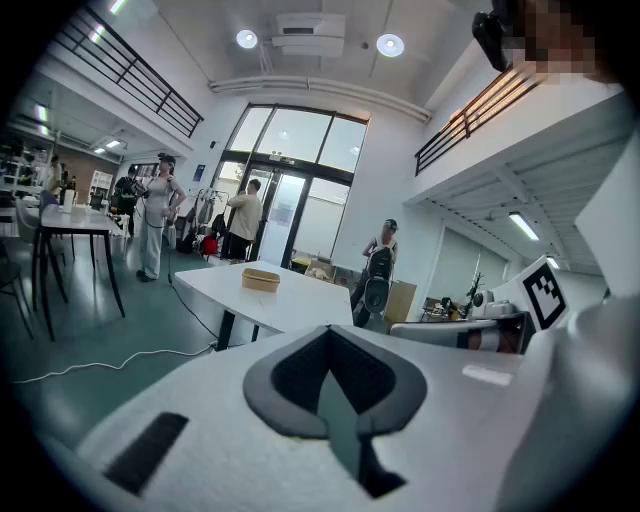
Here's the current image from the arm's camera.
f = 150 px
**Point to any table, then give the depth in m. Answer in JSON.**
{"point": [300, 308], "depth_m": 0.54}

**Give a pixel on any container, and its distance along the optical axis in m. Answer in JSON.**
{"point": [261, 280], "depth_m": 0.57}

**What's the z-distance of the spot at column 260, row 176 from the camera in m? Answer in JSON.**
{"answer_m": 3.26}

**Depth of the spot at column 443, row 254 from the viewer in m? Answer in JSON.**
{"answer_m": 2.99}

